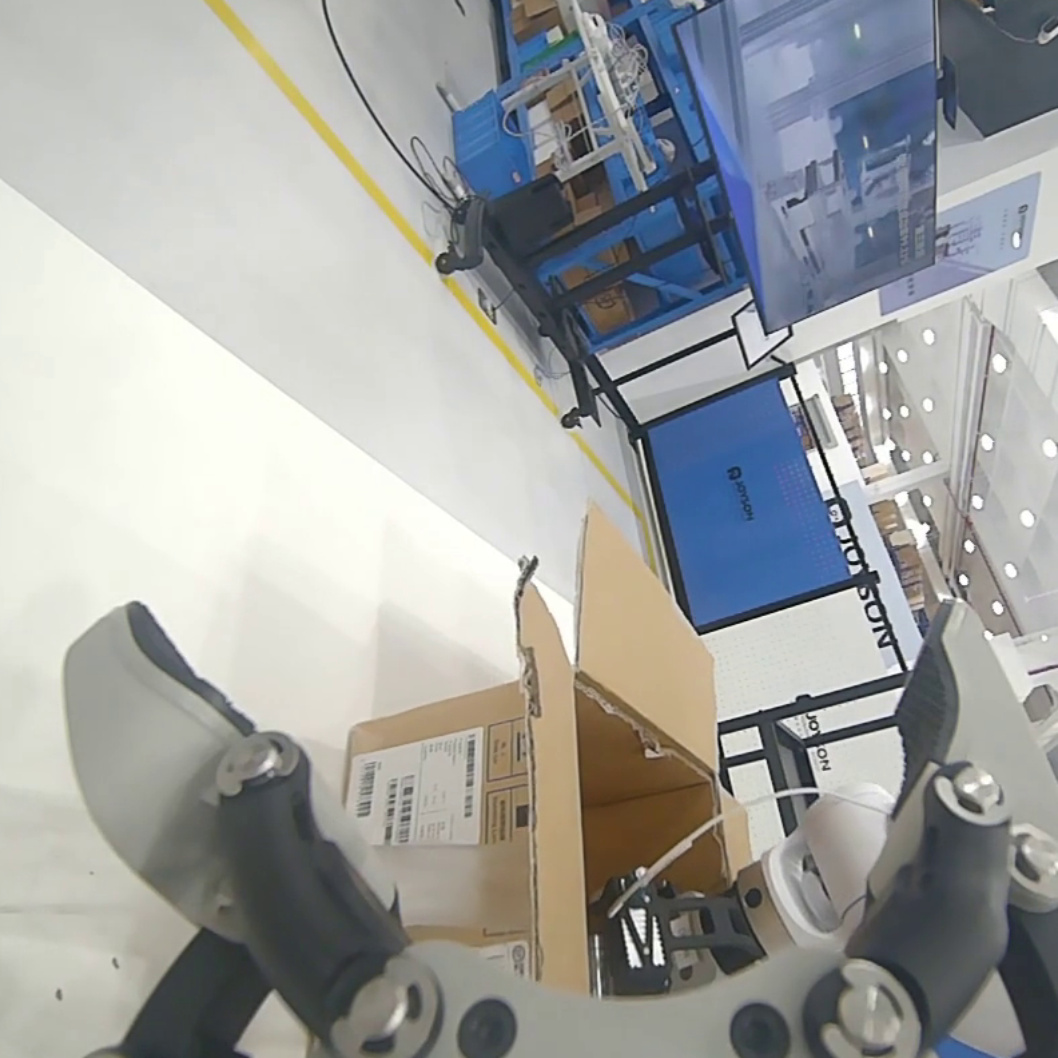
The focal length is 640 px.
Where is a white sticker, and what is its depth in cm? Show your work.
Location: (417, 792)
Edge pixels: (414, 743), (416, 843)
Size in the image = √((416 − 414)² + (843 − 743)²) = 100 px
Physical size ≈ 5.5 cm
Distance = focal length × physical size ÷ size in the image = 640 × 5.5 ÷ 100 = 35.2 cm
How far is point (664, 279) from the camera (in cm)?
331.1
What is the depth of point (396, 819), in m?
0.345
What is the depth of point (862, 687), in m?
1.104
